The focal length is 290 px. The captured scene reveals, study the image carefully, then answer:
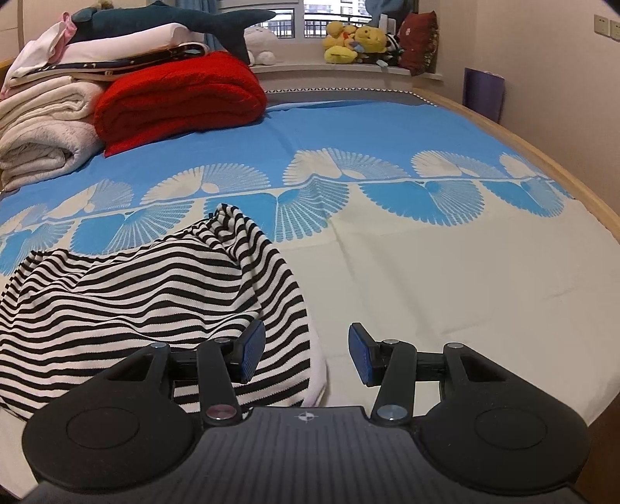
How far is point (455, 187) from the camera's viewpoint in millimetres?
531

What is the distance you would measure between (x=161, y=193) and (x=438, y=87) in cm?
146.3

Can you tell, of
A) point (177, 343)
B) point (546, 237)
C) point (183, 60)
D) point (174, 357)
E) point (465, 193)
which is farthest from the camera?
point (183, 60)

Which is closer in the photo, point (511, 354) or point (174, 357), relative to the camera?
point (174, 357)

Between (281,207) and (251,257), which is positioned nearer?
(251,257)

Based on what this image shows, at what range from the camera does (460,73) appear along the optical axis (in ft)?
3.574

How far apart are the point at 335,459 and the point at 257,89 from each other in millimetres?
957

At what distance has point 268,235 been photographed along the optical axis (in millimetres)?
421

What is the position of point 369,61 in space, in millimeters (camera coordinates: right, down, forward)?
(322, -1040, 1231)

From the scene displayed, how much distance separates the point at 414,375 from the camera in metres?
0.071

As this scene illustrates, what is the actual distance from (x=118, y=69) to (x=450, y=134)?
44.34 inches

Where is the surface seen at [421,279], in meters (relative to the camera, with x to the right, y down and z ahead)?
(0.145, 0.024, 0.349)

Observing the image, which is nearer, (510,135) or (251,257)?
(251,257)

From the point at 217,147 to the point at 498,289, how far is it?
28.25 inches

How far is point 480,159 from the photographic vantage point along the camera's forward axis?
0.648 metres

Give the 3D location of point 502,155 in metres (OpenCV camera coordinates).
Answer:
(0.577, -0.312, 0.678)

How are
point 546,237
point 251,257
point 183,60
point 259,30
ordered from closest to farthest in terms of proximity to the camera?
point 251,257
point 546,237
point 183,60
point 259,30

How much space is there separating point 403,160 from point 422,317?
1.442 feet

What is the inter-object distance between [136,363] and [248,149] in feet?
2.276

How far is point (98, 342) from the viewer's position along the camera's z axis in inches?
8.66

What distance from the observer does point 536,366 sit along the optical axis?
24.1cm

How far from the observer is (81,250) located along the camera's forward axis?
414mm

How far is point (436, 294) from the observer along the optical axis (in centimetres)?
32.9
